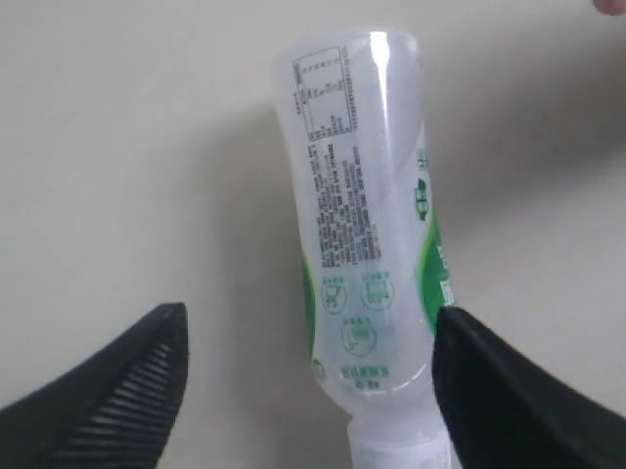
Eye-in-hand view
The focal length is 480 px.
Question: My fingers vs the bottle near column 346, row 85: how far apart, left to right?
Answer: To line the gripper up with the bottle near column 346, row 85, it needs to move 0.011 meters right.

Question: How far does the hand have to reach forward to get level with the bottle near column 346, row 85?
Answer: The bottle near column 346, row 85 lies ahead of the gripper tips, along the gripper axis, by 0.081 meters.

Question: In the image seen by the wrist camera, must the arm shift upward or downward to aim at the bottle near column 346, row 85?
Answer: To point straight at the bottle near column 346, row 85, the robot's hand shifts in its camera picture up.

